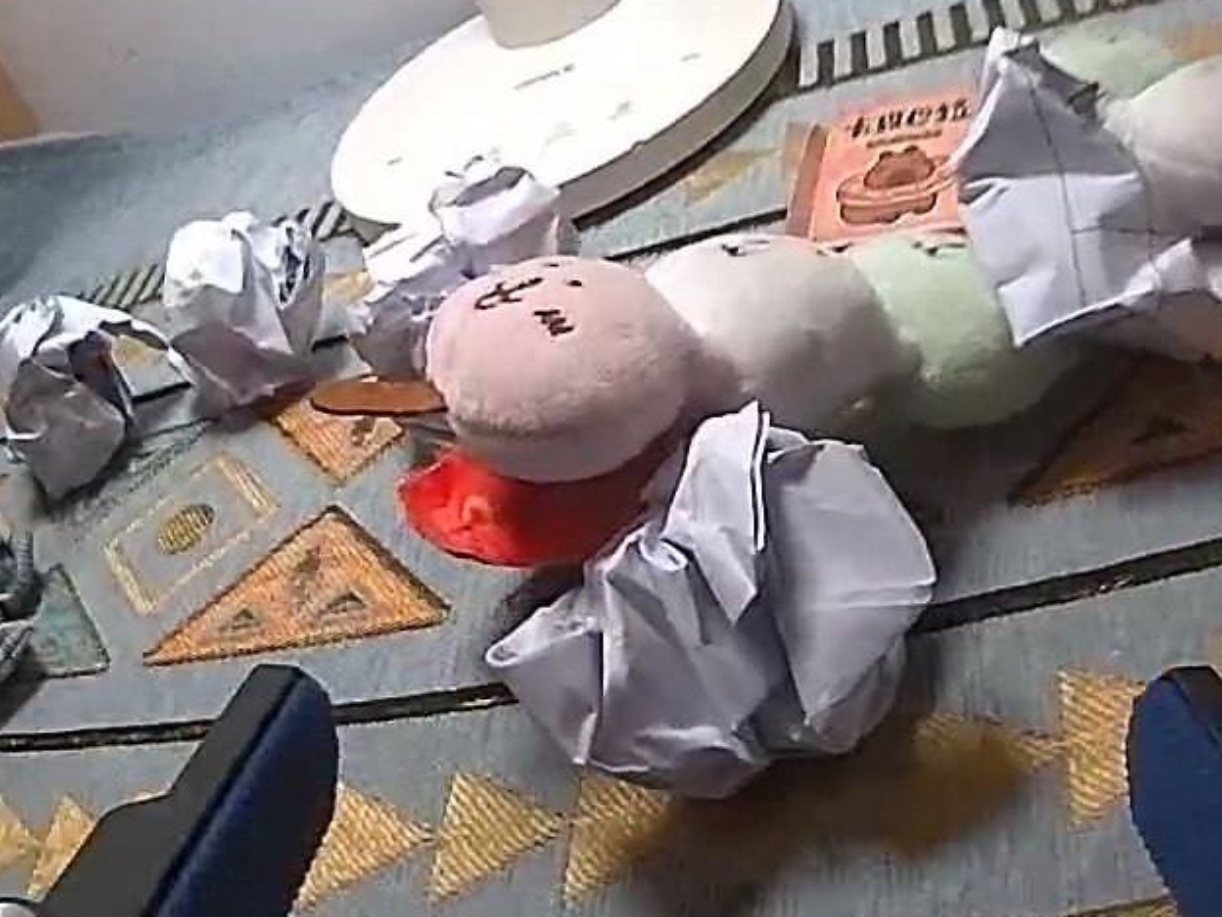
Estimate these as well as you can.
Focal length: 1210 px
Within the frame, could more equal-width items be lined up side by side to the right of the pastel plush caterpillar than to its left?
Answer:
no
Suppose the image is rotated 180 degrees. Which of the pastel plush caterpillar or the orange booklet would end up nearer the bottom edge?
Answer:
the orange booklet
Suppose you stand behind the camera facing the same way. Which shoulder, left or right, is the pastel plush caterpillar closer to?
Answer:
right
